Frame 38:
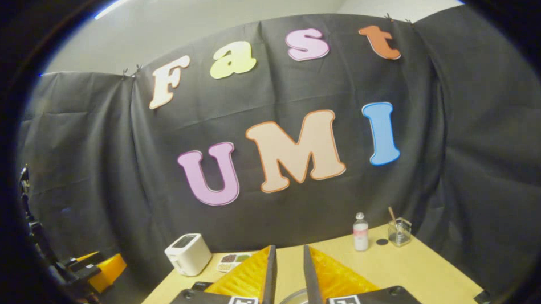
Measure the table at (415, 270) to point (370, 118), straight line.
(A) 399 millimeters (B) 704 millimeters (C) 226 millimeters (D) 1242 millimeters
(B) 704 millimeters
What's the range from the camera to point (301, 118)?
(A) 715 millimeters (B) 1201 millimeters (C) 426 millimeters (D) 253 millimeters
(A) 715 millimeters
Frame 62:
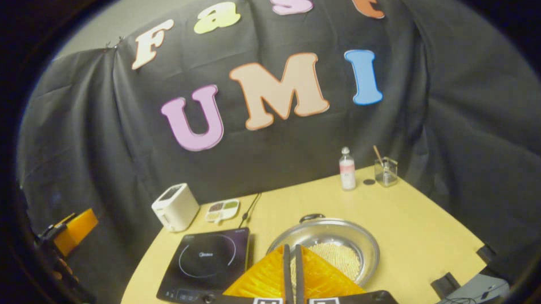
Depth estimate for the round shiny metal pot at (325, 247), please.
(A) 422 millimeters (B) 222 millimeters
(A) 422 millimeters
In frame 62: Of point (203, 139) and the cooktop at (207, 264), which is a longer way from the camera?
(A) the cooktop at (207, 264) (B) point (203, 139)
(B) point (203, 139)
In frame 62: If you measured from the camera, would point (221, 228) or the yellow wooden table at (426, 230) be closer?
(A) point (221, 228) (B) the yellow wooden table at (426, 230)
(B) the yellow wooden table at (426, 230)
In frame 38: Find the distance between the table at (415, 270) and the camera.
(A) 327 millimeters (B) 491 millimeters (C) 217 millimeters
(A) 327 millimeters
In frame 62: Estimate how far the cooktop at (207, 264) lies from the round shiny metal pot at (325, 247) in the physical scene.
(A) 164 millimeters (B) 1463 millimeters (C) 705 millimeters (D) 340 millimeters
(D) 340 millimeters
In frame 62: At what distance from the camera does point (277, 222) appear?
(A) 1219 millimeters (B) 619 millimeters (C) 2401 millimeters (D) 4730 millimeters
(B) 619 millimeters
